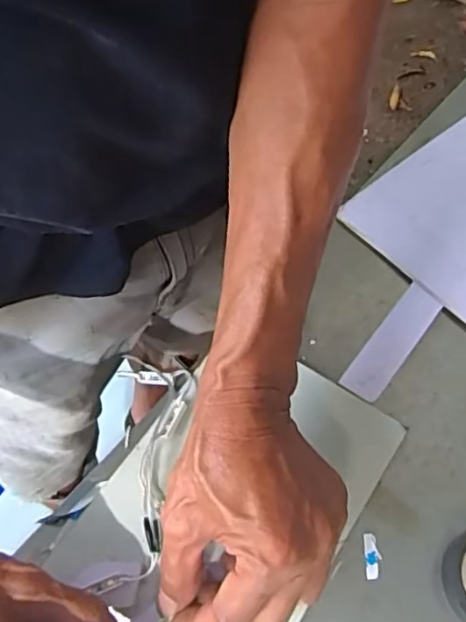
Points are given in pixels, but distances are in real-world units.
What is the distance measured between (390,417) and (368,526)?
0.236 feet

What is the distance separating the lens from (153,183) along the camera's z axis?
0.352 m

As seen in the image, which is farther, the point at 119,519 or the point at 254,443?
the point at 119,519

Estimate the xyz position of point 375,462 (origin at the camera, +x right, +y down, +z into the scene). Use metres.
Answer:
(0.090, 0.096, 0.381)

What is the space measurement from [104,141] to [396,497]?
0.267 meters

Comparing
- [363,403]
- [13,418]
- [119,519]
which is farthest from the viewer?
[13,418]

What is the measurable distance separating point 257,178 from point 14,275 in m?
0.184

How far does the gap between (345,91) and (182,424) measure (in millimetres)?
222

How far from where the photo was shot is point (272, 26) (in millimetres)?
311

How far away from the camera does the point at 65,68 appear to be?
0.276 meters

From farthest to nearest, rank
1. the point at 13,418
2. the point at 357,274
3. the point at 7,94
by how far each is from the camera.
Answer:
the point at 13,418
the point at 357,274
the point at 7,94

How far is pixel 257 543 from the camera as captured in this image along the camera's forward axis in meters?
0.283

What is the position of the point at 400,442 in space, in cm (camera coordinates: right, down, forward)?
(10.8, 8.4, 38.8)

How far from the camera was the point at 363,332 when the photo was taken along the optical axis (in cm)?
43.7

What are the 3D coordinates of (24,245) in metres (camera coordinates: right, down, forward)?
(-0.130, -0.041, 0.395)

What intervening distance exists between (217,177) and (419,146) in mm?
228

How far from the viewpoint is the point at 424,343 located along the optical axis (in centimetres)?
42.7

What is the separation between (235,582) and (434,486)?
153mm

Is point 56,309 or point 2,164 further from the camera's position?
point 56,309

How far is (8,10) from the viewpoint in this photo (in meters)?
0.251

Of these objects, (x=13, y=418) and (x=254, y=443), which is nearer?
(x=254, y=443)

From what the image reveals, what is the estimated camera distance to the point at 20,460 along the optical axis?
0.644 m

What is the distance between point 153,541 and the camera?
1.169ft
